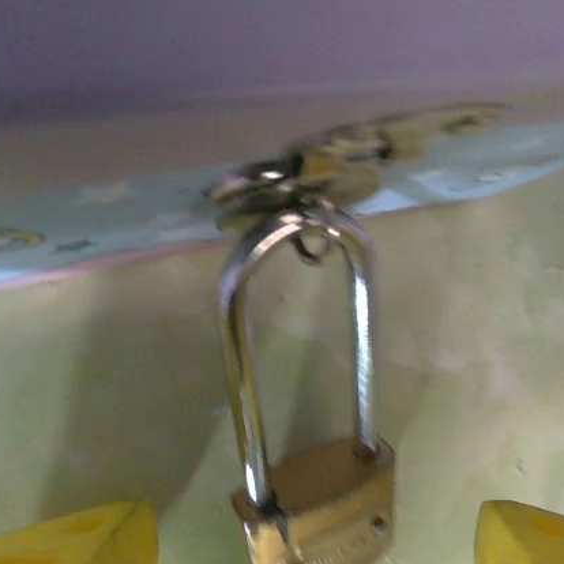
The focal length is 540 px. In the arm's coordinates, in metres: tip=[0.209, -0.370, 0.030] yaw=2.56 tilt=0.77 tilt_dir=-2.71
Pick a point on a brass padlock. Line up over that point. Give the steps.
Brass padlock: at (316, 507)
Spot straight below the gripper: (315, 493)
Error right in the image ≈ -0.003 m
Error up in the image ≈ -0.001 m
Image right, in the arm's axes = (cos(yaw), sin(yaw)) = (cos(2.56), sin(2.56)) = (-0.836, 0.549)
Image up, in the arm's axes = (-sin(yaw), cos(yaw)) = (-0.549, -0.836)
Move = error right * image right + error up * image up = -0.003 * (-0.836, 0.549) + (-0.001) * (-0.549, -0.836) = (0.003, -0.001) m
Target = tip + move = (0.209, -0.370) + (0.003, -0.001) = (0.212, -0.371) m
Length of the move = sqrt(0.003^2 + (-0.001)^2) = 0.003 m
Lined up before moving (within 0.02 m)? 0.003 < 0.02, so yes
